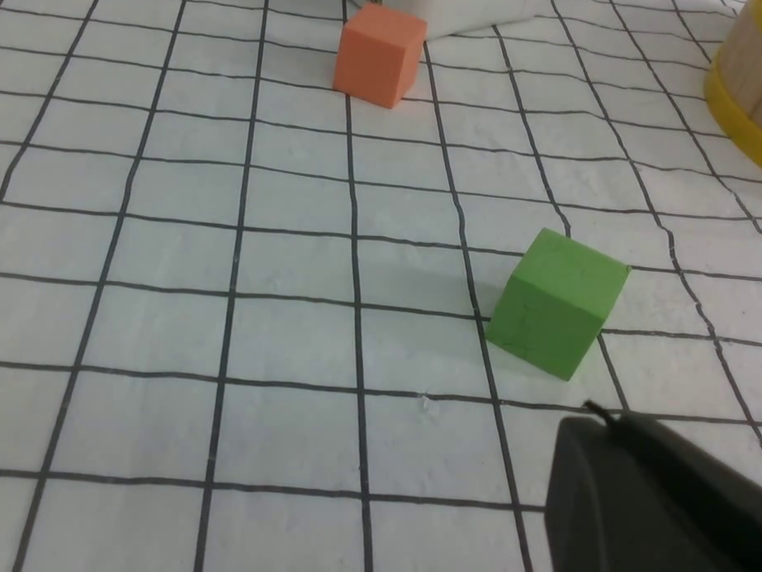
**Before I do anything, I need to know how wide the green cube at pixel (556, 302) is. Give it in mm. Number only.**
35

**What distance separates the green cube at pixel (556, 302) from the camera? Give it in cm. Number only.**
26.1

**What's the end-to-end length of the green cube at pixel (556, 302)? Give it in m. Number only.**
0.050

